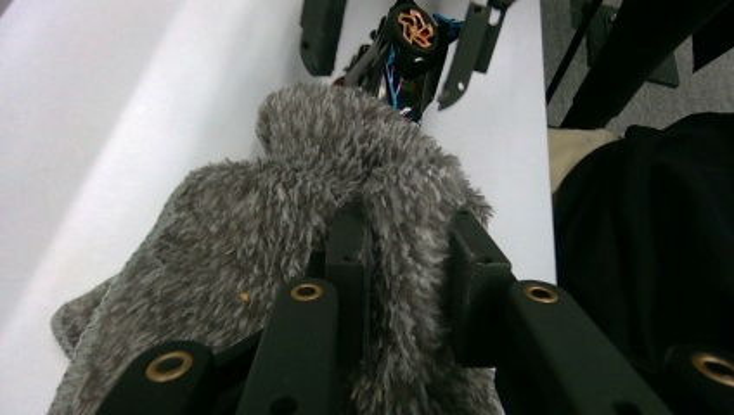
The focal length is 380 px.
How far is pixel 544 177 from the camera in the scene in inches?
8.28

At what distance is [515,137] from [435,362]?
174 mm

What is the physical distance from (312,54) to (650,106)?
1.362 m

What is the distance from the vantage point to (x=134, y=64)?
208mm

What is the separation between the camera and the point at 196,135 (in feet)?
0.643

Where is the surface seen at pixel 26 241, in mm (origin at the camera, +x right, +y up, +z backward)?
(-152, -15, -166)

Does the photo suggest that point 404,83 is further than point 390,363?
Yes

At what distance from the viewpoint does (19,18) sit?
211 mm

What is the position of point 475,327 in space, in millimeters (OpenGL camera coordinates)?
(22, -24, -76)

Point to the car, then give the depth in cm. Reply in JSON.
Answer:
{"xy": [414, 33], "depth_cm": 14.5}

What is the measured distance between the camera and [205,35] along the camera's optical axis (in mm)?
221

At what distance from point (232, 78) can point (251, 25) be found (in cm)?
4.2

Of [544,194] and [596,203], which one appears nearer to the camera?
[544,194]

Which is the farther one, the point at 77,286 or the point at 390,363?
the point at 77,286

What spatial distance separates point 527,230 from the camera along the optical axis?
0.196m

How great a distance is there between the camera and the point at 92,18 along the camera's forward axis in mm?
217

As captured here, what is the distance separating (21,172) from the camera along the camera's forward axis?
178mm

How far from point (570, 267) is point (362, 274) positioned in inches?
9.72
